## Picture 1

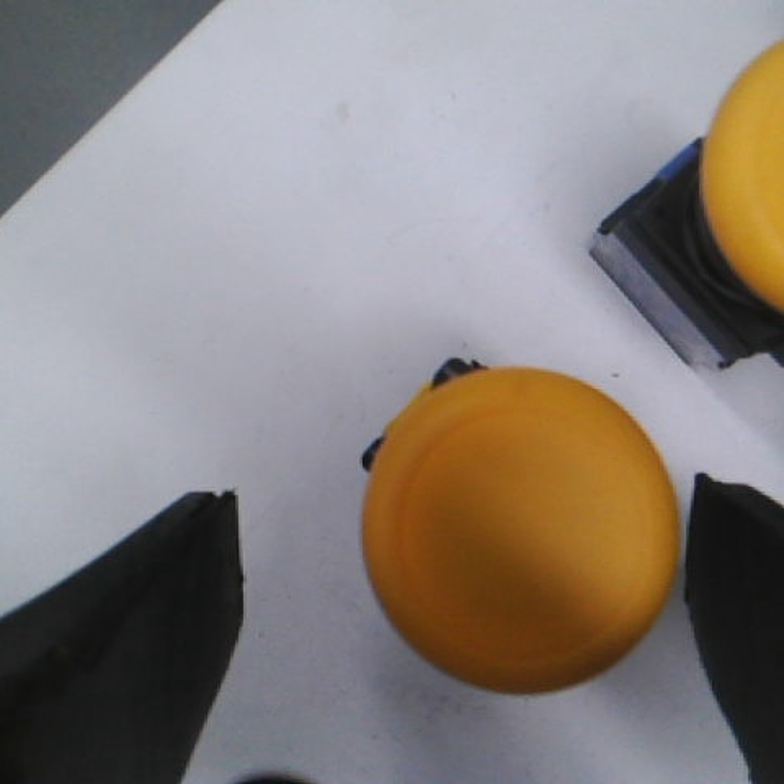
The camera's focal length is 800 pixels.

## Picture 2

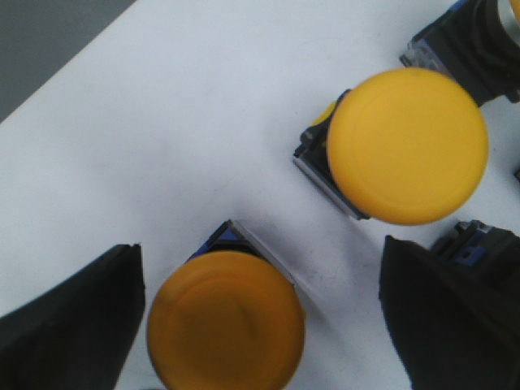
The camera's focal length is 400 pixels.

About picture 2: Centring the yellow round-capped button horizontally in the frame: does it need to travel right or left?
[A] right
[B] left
B
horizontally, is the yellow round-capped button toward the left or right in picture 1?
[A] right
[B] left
A
